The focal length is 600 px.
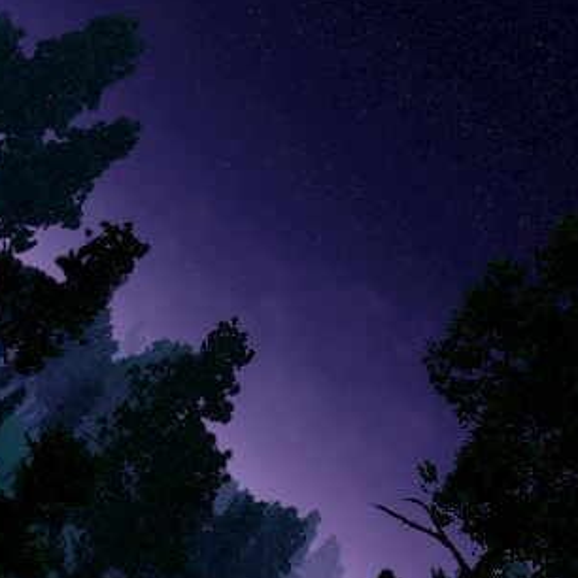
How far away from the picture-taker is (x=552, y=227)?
22507 mm

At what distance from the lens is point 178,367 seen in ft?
254

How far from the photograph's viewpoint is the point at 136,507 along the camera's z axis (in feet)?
236

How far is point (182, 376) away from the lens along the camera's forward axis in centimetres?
7807
